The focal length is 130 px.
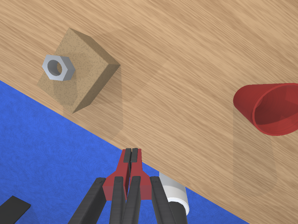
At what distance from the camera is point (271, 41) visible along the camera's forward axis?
249 millimetres

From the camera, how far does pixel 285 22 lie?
238mm

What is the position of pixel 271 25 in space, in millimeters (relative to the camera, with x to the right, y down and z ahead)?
(223, -157, 242)

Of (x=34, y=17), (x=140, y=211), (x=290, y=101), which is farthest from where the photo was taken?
(x=140, y=211)

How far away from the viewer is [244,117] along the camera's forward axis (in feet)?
0.980

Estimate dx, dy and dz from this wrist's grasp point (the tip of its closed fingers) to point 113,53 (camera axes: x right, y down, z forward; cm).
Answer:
(-6.0, -17.3, 14.2)

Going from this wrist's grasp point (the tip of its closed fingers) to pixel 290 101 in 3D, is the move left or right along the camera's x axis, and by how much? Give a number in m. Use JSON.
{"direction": "right", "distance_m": 0.259}

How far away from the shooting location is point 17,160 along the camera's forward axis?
1.593 metres

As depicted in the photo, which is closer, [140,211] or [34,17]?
[34,17]

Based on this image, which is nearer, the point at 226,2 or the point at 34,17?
the point at 226,2

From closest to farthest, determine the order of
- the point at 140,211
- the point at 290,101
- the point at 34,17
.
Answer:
the point at 290,101 < the point at 34,17 < the point at 140,211

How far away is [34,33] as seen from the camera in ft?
0.941

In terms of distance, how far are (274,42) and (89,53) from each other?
338 millimetres

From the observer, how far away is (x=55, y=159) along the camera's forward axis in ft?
5.007

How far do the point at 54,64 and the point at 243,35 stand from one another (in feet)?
1.143

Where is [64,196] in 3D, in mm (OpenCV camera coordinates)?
(-1088, 1094, 1711)

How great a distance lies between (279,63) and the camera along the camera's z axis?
25.9 centimetres

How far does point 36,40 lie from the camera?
0.954ft

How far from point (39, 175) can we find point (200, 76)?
7.164 ft

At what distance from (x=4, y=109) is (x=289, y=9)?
2.107 meters

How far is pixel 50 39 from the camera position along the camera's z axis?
0.287 m

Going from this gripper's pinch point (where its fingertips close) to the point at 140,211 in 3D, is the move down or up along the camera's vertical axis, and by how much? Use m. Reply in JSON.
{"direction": "down", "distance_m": 1.202}

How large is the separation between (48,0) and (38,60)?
0.405 feet

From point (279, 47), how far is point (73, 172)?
6.369ft

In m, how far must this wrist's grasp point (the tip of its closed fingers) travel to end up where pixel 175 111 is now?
0.193

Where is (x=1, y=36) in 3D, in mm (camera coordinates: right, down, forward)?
(-330, -168, 296)

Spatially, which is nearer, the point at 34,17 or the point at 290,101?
the point at 290,101
